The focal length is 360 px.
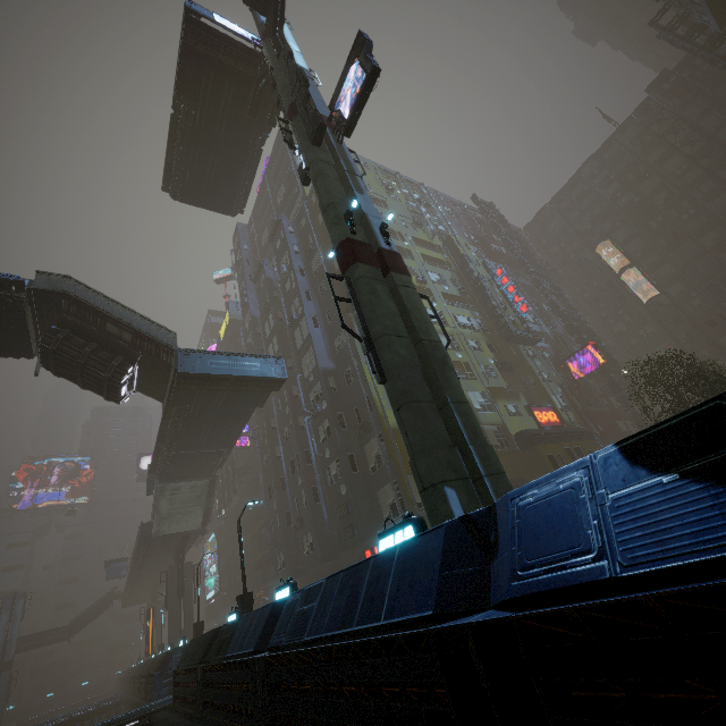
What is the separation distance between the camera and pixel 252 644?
299 inches

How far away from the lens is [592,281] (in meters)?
56.7

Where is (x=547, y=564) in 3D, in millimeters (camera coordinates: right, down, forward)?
(1341, 1465, 2641)

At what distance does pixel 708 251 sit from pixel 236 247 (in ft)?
205

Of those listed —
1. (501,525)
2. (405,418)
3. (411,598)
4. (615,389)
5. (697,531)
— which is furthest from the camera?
(615,389)

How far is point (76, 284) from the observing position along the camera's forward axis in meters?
18.9

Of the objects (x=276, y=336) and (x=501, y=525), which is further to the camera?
(x=276, y=336)

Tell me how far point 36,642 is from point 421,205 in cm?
8083

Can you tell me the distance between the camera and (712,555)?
6.06 feet

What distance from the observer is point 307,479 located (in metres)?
27.6

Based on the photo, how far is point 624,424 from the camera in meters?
39.8

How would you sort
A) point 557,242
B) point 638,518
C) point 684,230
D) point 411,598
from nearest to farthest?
1. point 638,518
2. point 411,598
3. point 684,230
4. point 557,242

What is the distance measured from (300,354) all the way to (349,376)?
230 inches

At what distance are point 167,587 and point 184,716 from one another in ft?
92.7

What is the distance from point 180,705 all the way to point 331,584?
12655 mm

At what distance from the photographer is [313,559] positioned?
25328 mm

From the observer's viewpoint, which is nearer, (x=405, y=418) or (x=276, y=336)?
(x=405, y=418)

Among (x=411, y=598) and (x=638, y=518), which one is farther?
(x=411, y=598)

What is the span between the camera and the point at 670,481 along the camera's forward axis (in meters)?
2.22

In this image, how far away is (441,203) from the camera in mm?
54188

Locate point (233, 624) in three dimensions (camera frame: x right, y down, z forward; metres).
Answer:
(-3.64, 7.33, 10.18)

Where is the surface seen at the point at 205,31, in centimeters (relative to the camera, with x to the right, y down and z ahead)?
(-843, -1781, 1948)

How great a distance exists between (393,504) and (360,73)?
67.2 feet
